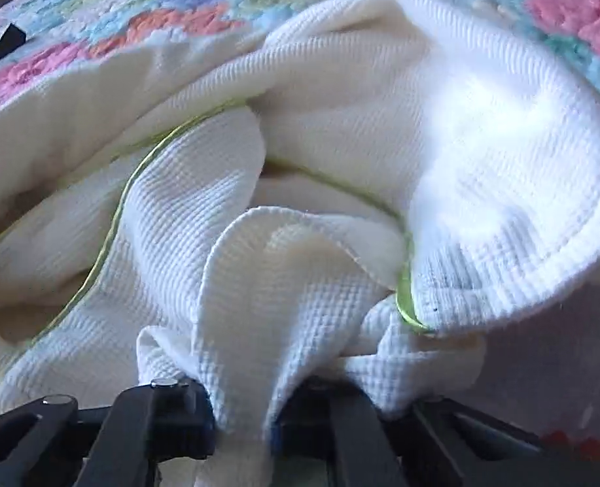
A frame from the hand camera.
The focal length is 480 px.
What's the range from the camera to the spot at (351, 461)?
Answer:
6.7 cm
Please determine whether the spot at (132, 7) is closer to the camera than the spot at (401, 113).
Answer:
No
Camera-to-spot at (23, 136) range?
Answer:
17.5 cm
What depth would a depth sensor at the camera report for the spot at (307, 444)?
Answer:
8.7 cm
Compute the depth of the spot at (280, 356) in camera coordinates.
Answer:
10.4 cm
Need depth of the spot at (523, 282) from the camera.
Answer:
9.1 cm
